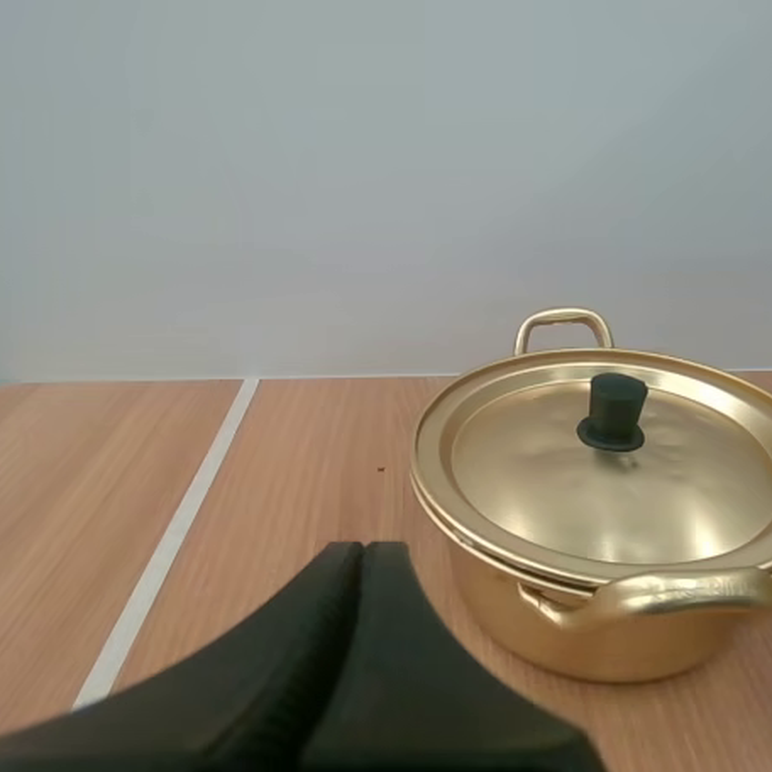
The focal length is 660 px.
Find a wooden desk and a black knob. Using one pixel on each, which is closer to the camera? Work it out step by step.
Wooden desk: pixel (51, 510), depth ≈ 36.1 cm
Black knob: pixel (617, 412), depth ≈ 26.0 cm
Comparison: 26.0 < 36.1
Answer: black knob
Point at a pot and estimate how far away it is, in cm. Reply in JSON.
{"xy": [627, 637], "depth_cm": 23.3}
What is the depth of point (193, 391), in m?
0.479
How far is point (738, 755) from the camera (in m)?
0.232
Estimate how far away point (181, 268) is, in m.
0.449
